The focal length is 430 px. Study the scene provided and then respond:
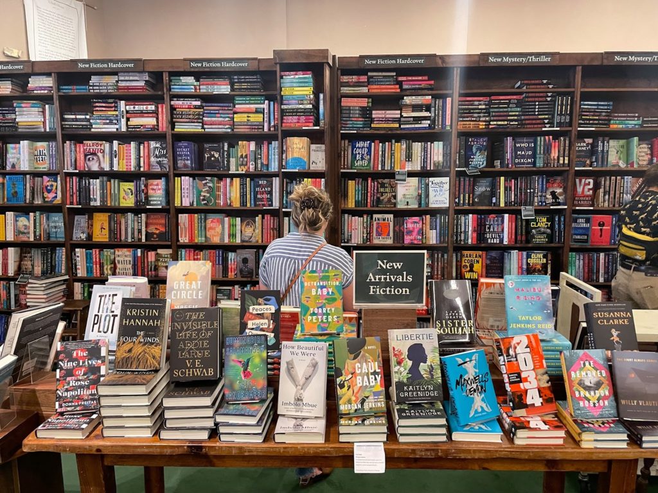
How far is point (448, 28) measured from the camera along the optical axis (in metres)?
3.99

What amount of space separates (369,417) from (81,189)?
3.61 meters

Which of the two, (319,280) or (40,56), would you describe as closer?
(319,280)

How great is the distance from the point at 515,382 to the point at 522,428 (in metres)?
0.14

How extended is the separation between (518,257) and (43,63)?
4.44 m

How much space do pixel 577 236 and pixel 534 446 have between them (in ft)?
9.54

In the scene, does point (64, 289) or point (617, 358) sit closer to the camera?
point (617, 358)

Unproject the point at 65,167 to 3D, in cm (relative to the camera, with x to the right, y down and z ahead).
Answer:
(-236, -71, 382)

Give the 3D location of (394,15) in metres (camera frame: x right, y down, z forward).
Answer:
(0.62, -2.18, 4.02)

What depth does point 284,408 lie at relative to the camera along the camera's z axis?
1.40 m

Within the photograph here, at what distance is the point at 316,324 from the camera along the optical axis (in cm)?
152

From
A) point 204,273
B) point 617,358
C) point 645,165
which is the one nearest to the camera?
point 617,358

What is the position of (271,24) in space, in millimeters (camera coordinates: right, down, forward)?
(-558, -2156, 4133)

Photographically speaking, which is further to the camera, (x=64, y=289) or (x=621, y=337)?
(x=64, y=289)

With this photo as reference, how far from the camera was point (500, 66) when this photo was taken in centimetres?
350

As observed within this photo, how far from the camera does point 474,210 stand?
12.6 feet

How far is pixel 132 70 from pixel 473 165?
9.93ft

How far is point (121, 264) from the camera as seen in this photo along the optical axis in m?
3.92

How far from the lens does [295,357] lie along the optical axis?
4.71ft

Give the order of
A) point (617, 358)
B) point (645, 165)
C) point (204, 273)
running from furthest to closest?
1. point (645, 165)
2. point (204, 273)
3. point (617, 358)

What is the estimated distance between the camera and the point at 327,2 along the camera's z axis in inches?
159

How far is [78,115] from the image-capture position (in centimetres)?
377

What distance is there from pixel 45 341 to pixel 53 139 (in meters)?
3.17
